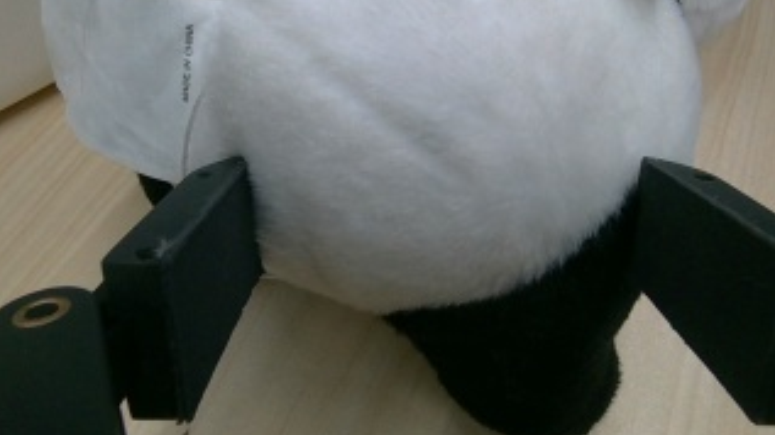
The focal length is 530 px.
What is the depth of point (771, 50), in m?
0.225
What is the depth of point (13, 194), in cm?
20.9
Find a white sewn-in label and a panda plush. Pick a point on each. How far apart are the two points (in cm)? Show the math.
White sewn-in label: pixel (130, 32), depth ≈ 9.5 cm
Panda plush: pixel (411, 28), depth ≈ 8.0 cm
Gap across the image ≈ 5.0 cm
Depth gap = 9.5 − 8.0 = 1.5 cm
Straight-line distance = √(gap across the image² + depth gap²) = √(5.0² + 1.5²) = 5.2 cm
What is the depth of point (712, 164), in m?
0.197
